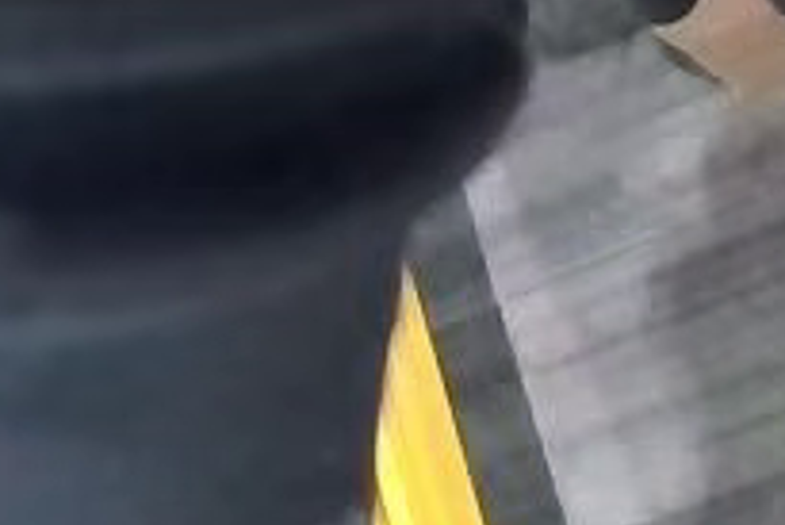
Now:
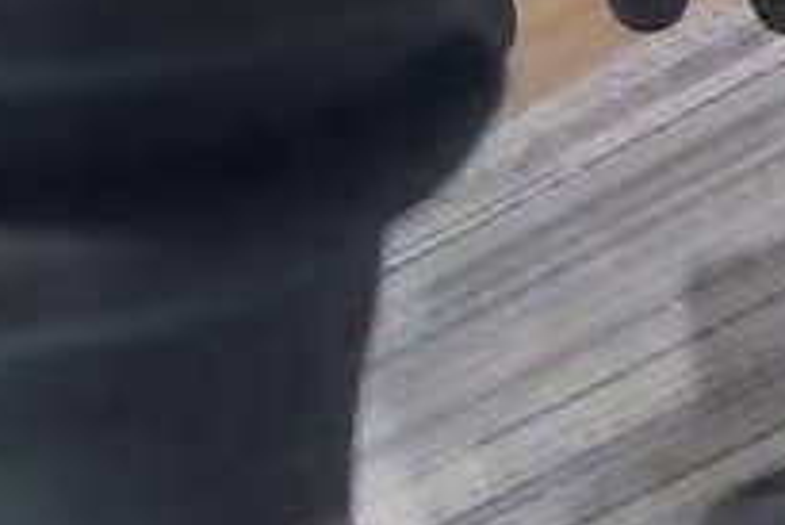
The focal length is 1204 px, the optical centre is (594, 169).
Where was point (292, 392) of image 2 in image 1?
on the gripper
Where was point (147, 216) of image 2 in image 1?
on the gripper
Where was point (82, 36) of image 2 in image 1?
on the gripper
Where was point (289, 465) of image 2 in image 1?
on the gripper
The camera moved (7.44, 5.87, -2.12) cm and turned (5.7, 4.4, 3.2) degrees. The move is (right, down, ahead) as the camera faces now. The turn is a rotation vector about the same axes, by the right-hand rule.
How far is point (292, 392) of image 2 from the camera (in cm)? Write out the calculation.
In image 1: it moves with the camera, so can't triangulate
Depth ≈ 6.8 cm
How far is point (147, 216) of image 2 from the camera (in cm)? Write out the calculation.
In image 1: it moves with the camera, so can't triangulate
Depth ≈ 5.8 cm
